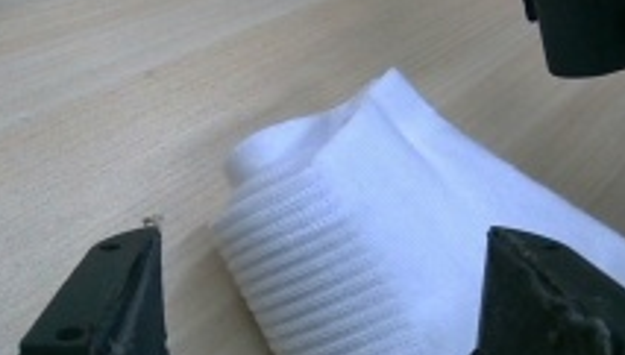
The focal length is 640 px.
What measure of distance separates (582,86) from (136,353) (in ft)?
0.842

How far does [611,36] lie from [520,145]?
99 millimetres

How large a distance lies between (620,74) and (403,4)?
11.9cm

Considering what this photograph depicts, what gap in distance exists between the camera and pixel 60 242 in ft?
0.463

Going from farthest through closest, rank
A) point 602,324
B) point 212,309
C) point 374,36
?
1. point 374,36
2. point 212,309
3. point 602,324

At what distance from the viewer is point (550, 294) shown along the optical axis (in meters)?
0.074

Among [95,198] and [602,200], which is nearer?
[95,198]

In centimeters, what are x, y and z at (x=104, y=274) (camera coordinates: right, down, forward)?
(-2.6, 1.2, 7.7)

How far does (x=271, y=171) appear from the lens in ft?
0.458

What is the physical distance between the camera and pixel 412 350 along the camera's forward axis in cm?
12.9

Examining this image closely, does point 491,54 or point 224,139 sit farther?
point 491,54

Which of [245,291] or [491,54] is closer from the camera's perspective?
[245,291]

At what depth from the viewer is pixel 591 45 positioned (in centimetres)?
14.6

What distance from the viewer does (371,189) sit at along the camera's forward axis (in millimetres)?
141

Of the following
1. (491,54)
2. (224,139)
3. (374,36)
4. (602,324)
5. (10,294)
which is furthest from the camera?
(491,54)

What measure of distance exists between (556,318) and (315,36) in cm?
16.1

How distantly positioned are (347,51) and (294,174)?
9.6 centimetres

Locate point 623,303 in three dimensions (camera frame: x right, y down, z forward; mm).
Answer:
(34, 14, 70)

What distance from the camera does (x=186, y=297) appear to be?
149 millimetres

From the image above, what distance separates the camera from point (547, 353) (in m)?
0.075

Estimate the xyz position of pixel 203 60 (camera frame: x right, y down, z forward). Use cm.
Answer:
(-3.2, -3.4, 19.0)

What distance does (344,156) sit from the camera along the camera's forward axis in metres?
0.142

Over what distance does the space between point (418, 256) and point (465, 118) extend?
0.106 m
